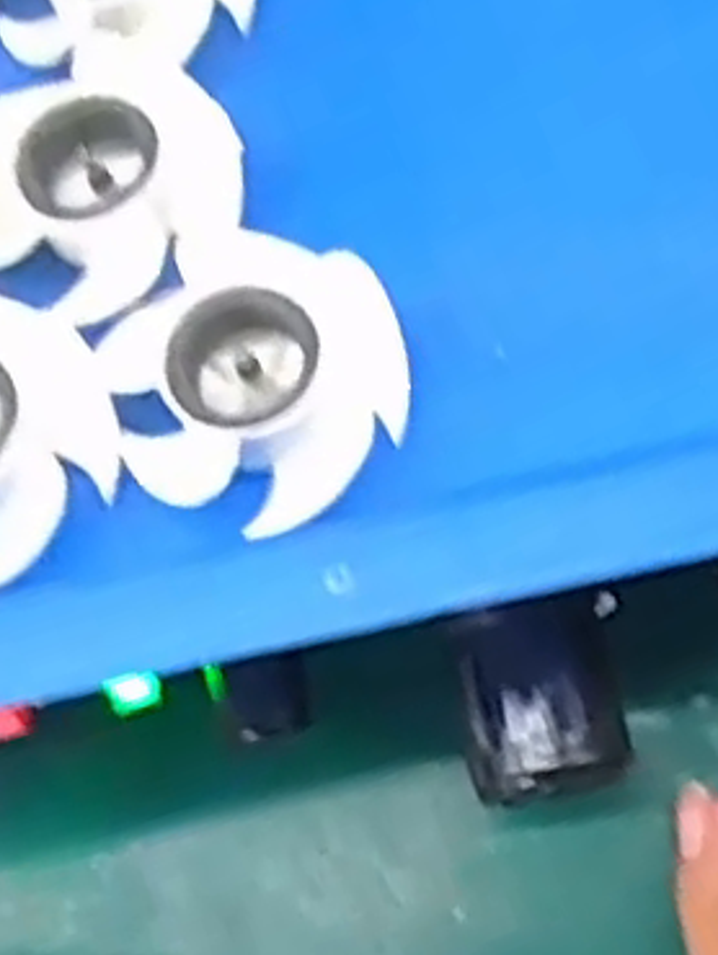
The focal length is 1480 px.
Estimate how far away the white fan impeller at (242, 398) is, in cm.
22.0
